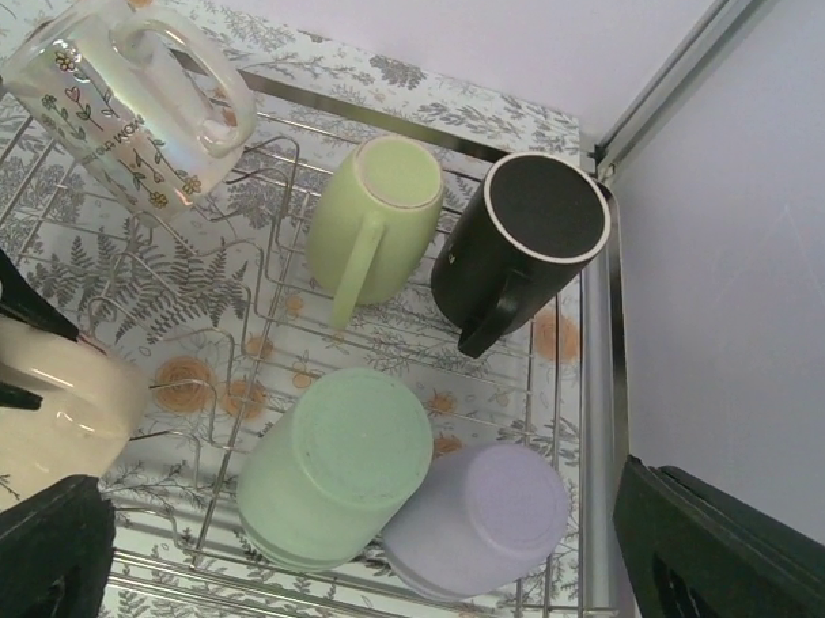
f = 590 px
> To sit in the horizontal centre of the image, should the cream mug at <94, 75> move right or left?
Right
> Which lateral direction increases the gripper's distance from the black mug at <530, 234>?
Left
> When the black mug at <530, 234> is moved to the handle at <370, 231>, does it go right or left in the photo?
Left
> Considering only down and up in the image, which one backs the gripper off from the cream mug at <94, 75>?
Down
> Which direction on screen, down or up, brings the cream mug at <94, 75> to the black mug at <530, 234>?
Down
> Toward the handle at <370, 231> in the image: is the cream mug at <94, 75> moved up or down?
Down
